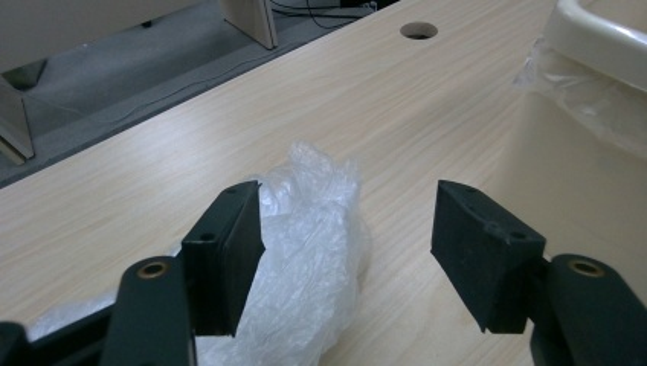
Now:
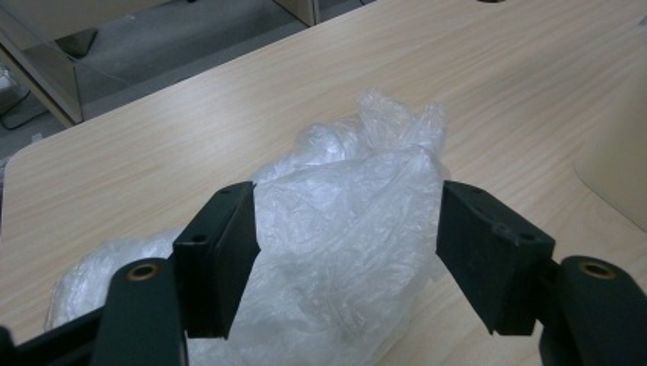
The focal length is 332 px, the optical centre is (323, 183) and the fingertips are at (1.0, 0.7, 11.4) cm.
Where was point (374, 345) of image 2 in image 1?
out of view
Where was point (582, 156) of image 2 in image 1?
[492, 185]
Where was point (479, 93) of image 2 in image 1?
[408, 128]
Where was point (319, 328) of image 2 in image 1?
out of view
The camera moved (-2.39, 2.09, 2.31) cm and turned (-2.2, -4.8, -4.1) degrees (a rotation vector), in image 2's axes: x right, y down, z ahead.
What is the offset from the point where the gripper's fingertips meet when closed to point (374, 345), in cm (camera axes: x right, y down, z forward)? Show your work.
Same point in image 1: out of view, so can't triangulate
Depth ≈ 17.0 cm
Right of the camera = (x − centre x) × depth ÷ focal length = (374 − 323) × 17.0 ÷ 332 = 2.6 cm
Down from the camera = (y − centre y) × depth ÷ focal length = (345 − 183) × 17.0 ÷ 332 = 8.3 cm
Offset = (right, down, depth) − fingertips = (2.6, 8.3, 17.0) − (1.0, 0.7, 11.4) = (1.6, 7.6, 5.6) cm
If I closed now, would that point be between the fingertips? no
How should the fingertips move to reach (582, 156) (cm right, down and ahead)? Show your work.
Same point in image 1: (492, 185)
Lens distortion: small
Without the rotation = (492, 185) rotated by (2.2, 4.8, 4.1) degrees = (528, 186)
Shift in x = 528 − 582 = -54 px
Pixels from centre = 528 − 323 = 205 px
Depth = (focal length × move right − pixels from centre × move ahead) ÷ shift = (332 × (-2.39) − 205 × 2.31) ÷ (-54) = (-793.48 − 473.55) ÷ (-54) = -1267.03 ÷ (-54) = 23.5 cm
Right of the camera ≈ 18.5 cm
Down from the camera ≈ -1.9 cm
Offset = (right, down, depth) − fingertips = (18.5, -1.9, 23.5) − (1.0, 0.7, 11.4) = (17.5, -2.6, 12.1) cm
If I closed now, would that point be between the fingertips? no
